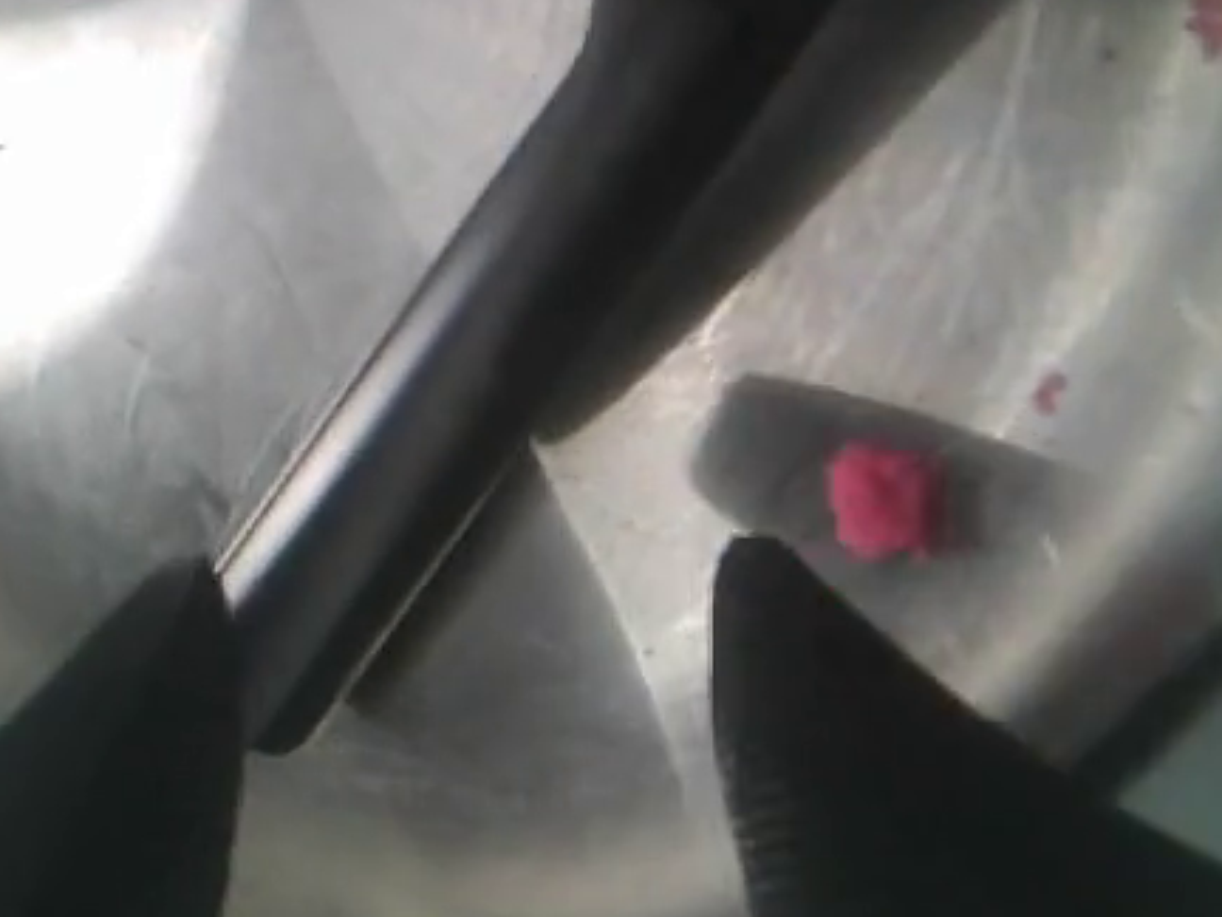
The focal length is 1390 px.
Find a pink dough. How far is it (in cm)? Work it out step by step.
Location: (881, 491)
Edges: (830, 500), (940, 500)
Apparent size = 940 - 830 = 110 px
Real size ≈ 1.1 cm
Distance = focal length · real size / apparent size = 1390 · 1.1 / 110 = 13.9 cm
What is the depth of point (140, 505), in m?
0.21
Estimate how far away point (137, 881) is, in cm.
10.1
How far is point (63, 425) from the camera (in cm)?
22.5
